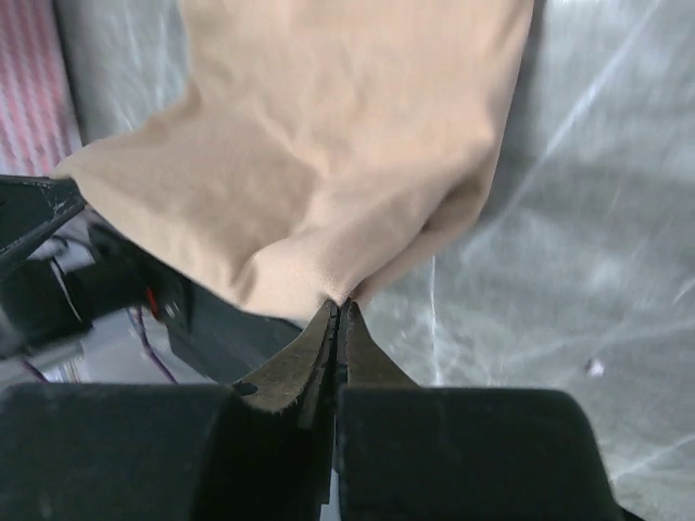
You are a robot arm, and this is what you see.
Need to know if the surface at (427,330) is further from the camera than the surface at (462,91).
yes
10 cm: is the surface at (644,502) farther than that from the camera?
yes
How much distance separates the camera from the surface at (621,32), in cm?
15.7
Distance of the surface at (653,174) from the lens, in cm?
16.6
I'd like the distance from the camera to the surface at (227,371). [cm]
41.9
